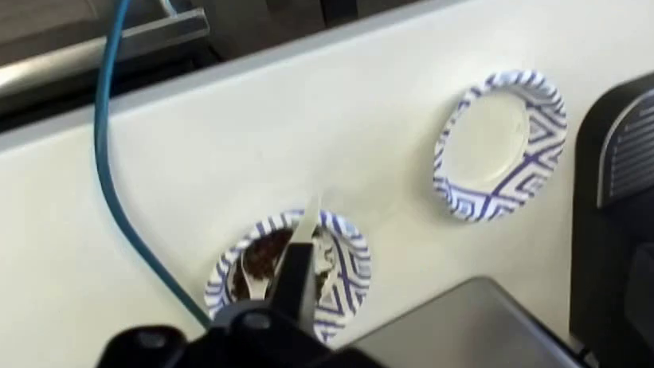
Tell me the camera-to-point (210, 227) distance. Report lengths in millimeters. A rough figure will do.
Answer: About 491mm.
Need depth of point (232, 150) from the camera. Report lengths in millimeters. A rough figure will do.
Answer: 470mm or so.
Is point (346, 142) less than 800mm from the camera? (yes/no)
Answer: Yes
